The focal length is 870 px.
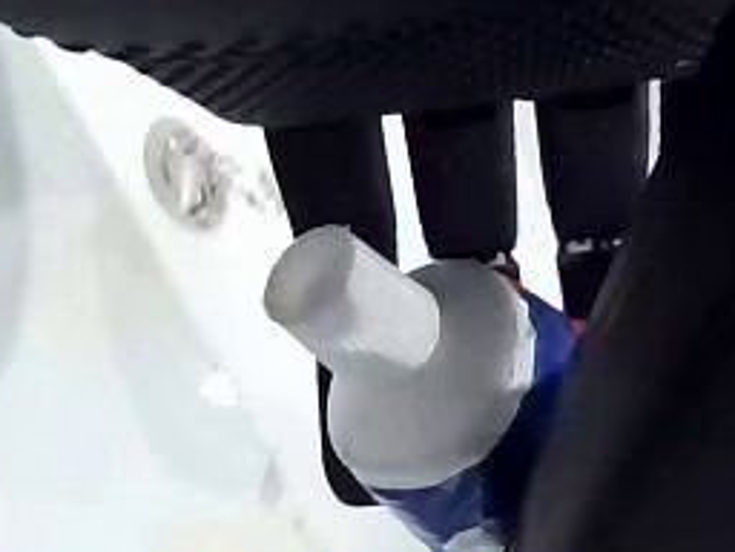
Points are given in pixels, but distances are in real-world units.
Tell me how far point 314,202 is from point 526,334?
0.116ft

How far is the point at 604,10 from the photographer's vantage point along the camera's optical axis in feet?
0.215

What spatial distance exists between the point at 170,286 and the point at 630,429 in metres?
0.227

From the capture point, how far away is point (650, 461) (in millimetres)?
66

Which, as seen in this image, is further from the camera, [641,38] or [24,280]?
[24,280]

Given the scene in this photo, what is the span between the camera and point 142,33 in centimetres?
7.4

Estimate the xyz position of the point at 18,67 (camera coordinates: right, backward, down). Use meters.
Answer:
(-0.086, -0.252, -0.052)

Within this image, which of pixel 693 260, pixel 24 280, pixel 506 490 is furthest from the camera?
pixel 24 280

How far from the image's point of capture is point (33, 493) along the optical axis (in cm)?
22.2

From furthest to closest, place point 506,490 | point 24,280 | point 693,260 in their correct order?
1. point 24,280
2. point 506,490
3. point 693,260

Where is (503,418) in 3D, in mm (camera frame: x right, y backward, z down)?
(17, -105, 18)

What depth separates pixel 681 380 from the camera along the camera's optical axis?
6.0cm

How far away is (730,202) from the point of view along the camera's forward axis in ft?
0.175

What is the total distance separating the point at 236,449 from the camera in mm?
287

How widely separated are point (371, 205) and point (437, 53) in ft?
0.170

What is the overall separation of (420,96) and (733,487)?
0.155ft

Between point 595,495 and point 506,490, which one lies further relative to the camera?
point 506,490

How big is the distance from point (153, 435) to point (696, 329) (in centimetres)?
22.3

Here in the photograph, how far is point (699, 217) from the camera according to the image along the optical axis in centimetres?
5.6

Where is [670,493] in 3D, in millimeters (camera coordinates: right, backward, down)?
(24, -66, 18)

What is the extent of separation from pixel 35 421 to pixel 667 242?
0.656ft

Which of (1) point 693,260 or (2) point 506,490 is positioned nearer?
(1) point 693,260

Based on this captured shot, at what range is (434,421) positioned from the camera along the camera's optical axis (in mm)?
106
